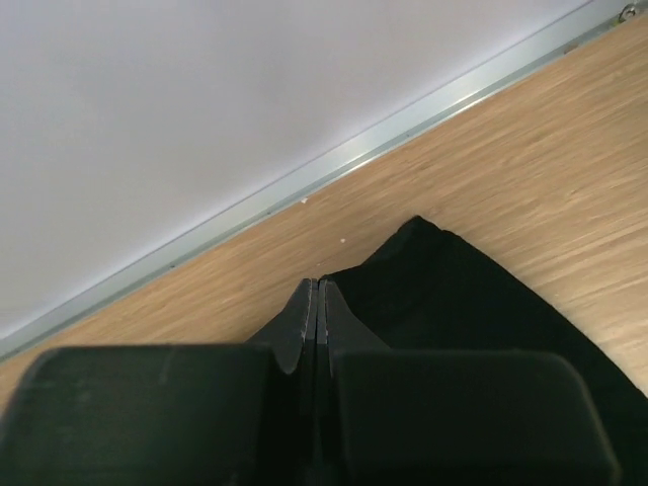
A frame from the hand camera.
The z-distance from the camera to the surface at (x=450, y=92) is 13.7 inches.
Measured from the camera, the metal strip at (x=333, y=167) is 15.2 inches away.
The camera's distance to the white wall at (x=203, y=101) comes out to 10.3 inches.
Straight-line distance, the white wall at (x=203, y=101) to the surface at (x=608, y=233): 11.9 inches.
